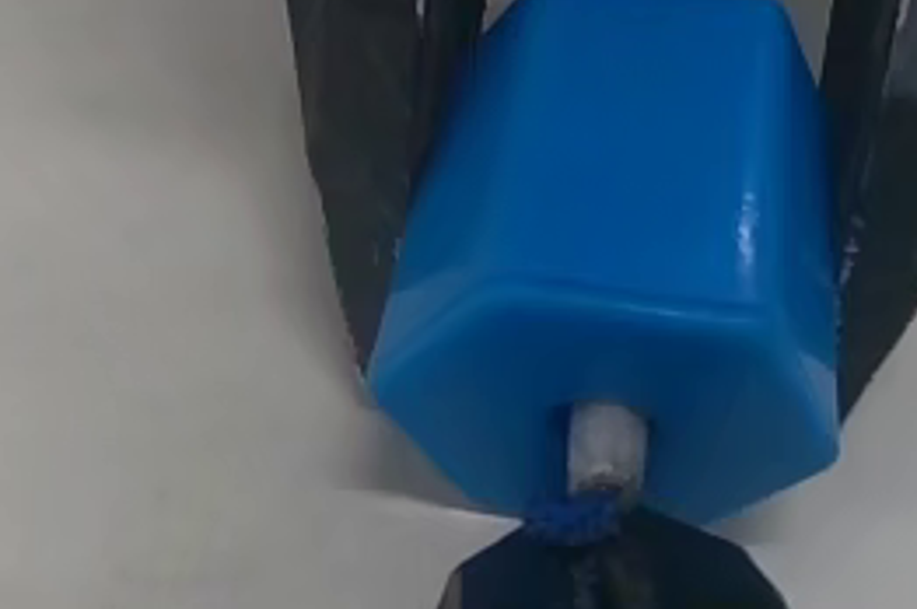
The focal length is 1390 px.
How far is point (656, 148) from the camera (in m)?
0.090
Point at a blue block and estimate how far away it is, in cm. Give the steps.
Pixel: (621, 222)
Edge pixels: (402, 235), (832, 252)
Apparent size = √((832 − 402)² + (252 − 235)²) = 430 px
Real size ≈ 2.9 cm
Distance = focal length × real size ÷ apparent size = 1390 × 2.9 ÷ 430 = 9.4 cm
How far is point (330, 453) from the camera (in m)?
0.106
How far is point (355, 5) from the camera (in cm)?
9.4
